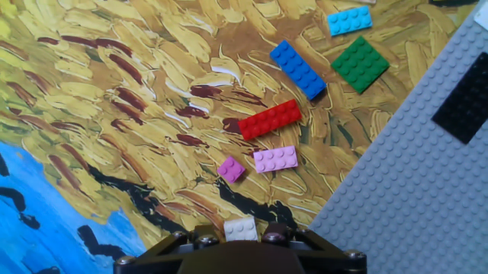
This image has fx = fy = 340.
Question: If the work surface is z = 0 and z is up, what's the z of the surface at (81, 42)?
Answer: Roughly 0.0 cm.

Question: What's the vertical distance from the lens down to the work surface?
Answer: Roughly 27.0 cm.

